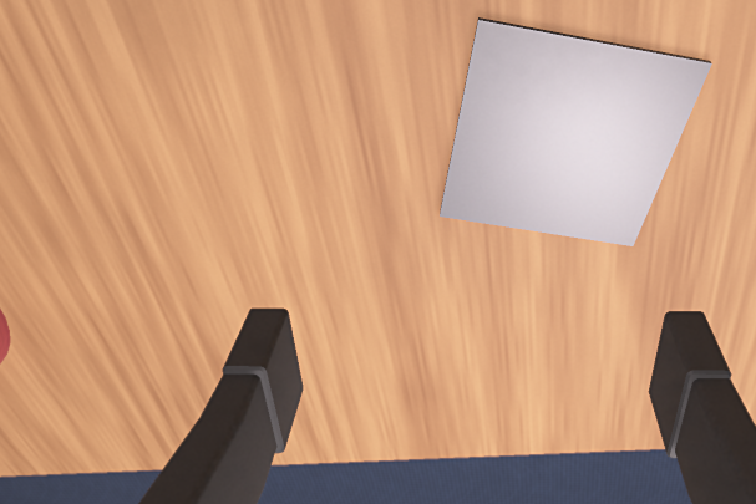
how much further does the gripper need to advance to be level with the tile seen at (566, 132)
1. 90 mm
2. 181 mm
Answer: 1
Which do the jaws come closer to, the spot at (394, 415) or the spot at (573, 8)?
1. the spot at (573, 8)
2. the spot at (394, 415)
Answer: 1
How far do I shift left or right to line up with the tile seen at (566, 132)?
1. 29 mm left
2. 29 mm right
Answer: 2
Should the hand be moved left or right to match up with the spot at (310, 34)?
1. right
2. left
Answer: 2
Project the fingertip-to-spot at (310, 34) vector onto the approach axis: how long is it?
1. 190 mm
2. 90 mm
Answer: 2
